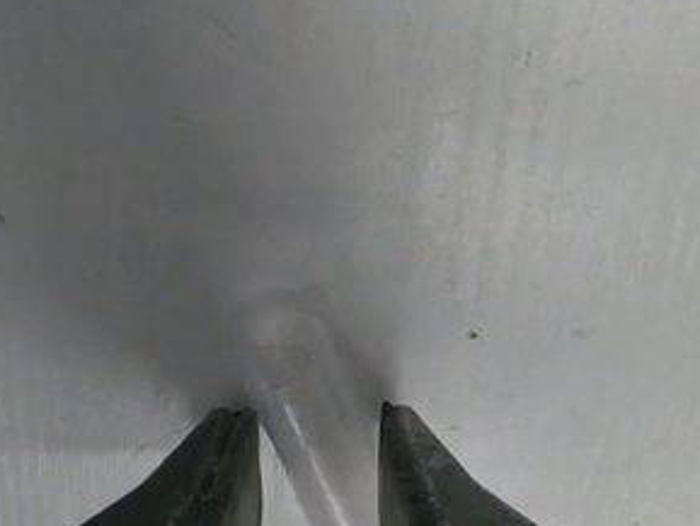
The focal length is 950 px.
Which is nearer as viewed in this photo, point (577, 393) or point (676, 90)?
point (676, 90)

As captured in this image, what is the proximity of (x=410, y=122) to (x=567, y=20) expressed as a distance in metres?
0.02

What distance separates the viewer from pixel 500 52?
127 mm

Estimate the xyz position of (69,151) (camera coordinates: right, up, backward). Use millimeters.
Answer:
(-37, 15, -125)

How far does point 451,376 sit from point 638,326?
0.099ft

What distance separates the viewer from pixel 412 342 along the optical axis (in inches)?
5.77

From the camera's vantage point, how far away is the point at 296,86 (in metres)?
0.13

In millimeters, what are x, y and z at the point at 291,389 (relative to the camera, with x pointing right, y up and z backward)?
(-9, -20, -147)

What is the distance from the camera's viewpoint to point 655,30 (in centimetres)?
12.8

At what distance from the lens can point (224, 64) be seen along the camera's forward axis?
0.403 ft

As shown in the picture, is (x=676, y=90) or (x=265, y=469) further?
(x=265, y=469)

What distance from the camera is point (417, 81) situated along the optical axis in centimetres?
12.7

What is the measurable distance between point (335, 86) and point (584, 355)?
0.197 ft

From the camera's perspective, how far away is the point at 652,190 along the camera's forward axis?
0.14 metres

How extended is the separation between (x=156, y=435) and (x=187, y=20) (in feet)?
0.21

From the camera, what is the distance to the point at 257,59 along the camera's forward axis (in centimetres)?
12.3

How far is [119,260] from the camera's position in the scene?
134mm

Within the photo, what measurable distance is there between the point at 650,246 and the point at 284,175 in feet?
0.18

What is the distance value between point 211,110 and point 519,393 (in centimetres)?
6.8

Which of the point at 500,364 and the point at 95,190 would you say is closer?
the point at 95,190

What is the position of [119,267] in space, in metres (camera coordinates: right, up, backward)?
(-0.033, -0.001, -0.134)
